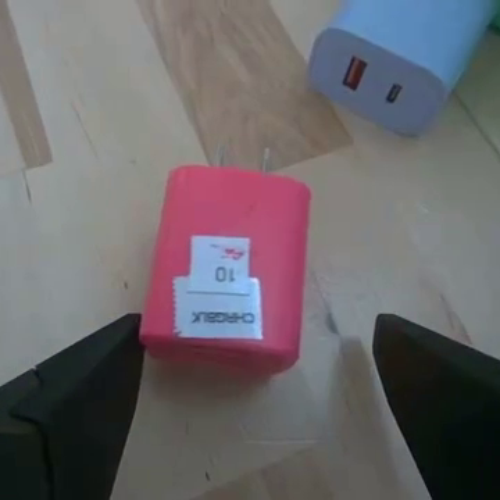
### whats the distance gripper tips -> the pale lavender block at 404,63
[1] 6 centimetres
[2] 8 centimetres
[2]

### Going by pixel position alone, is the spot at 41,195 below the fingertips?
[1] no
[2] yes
[1]

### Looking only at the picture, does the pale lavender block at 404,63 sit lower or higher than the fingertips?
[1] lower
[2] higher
[2]

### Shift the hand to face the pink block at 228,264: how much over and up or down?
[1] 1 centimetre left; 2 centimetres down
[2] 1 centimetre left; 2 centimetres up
[2]

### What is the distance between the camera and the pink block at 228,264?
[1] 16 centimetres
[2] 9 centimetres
[2]

